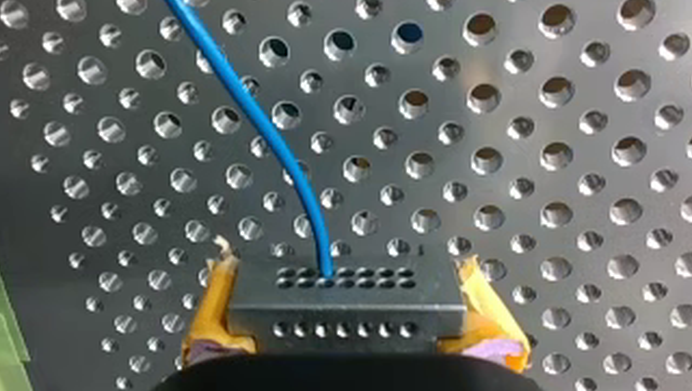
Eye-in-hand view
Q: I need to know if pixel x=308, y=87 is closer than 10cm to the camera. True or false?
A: false
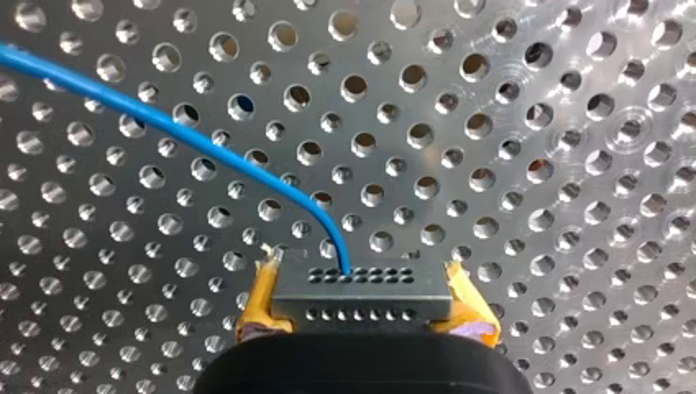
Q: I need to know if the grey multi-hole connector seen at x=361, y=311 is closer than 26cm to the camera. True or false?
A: true
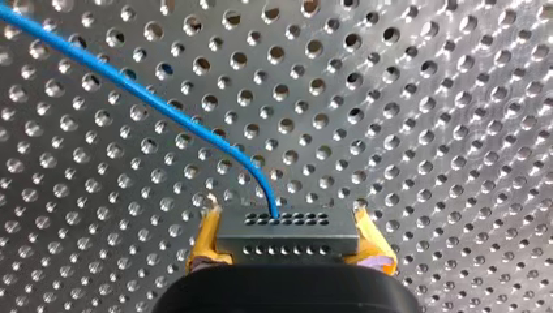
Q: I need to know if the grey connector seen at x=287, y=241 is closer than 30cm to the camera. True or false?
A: true
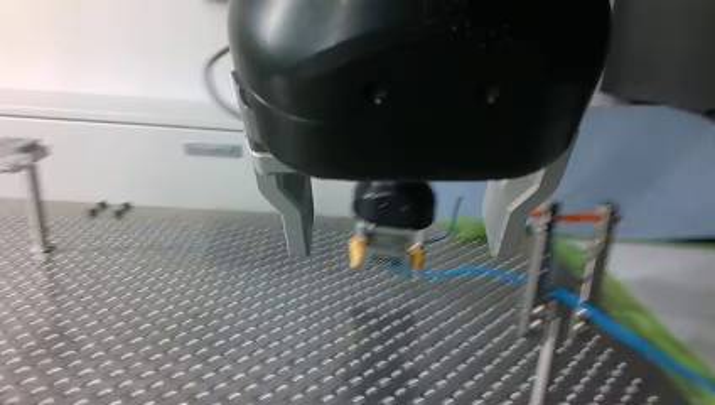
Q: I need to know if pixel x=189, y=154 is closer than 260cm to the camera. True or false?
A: true
